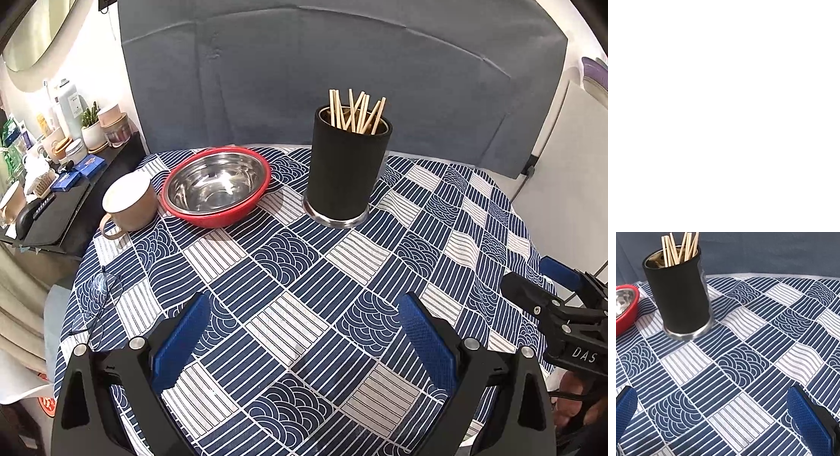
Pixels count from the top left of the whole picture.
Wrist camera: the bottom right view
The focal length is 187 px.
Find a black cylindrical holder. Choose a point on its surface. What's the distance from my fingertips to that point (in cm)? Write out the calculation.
Where the fingertips would meet: pixel (710, 387), depth ≈ 12.9 cm
Black cylindrical holder: pixel (680, 298), depth ≈ 31.3 cm
Ahead = object depth − fingertip depth = 31.3 − 12.9 = 18.4 cm
Right of the fingertips ≈ -5.0 cm
Down from the fingertips ≈ -10.0 cm
Total distance = √(ahead² + right² + down²) = √(18.4² + (-5.0)² + (-10.0)²) = 21.5 cm
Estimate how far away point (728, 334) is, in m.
0.366
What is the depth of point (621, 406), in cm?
9.5
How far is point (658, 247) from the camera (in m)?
0.468
